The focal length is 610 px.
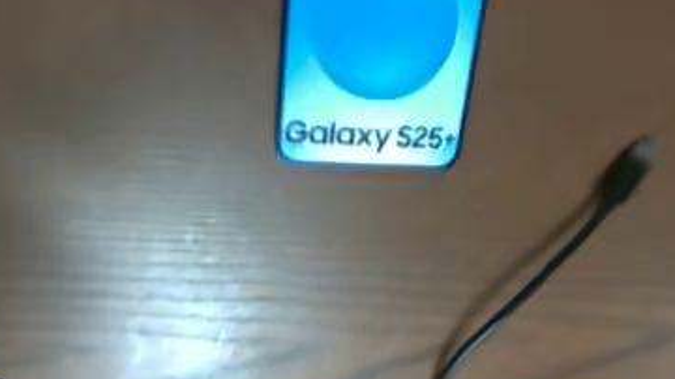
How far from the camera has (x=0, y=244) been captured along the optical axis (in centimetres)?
23.1

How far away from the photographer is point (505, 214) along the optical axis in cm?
27.4

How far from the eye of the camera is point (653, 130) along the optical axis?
0.28 meters

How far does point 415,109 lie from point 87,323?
0.530ft

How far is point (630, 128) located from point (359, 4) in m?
0.14

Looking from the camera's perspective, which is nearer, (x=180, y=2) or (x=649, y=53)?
(x=180, y=2)

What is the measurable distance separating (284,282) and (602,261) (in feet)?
0.50

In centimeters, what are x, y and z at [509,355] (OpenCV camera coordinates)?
(8.5, 8.3, 30.1)

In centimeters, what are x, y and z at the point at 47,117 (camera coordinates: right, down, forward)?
(-10.6, -2.6, 22.0)

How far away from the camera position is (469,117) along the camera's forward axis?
0.26 metres

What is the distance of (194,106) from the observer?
230 mm

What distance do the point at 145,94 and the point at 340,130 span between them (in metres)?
0.07

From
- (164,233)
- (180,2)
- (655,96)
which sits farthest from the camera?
(655,96)

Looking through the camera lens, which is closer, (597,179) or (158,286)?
(158,286)

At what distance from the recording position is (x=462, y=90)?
0.24 meters

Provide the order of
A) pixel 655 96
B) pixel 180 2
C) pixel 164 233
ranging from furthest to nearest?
pixel 655 96 > pixel 164 233 > pixel 180 2

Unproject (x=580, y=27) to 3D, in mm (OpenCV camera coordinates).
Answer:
(97, -65, 253)

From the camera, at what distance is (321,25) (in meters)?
0.22

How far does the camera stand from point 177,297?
254mm

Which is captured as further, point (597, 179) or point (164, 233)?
point (597, 179)

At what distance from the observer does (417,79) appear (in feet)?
0.77

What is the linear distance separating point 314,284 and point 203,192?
0.06 metres

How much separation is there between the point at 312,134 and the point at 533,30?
9.8 cm
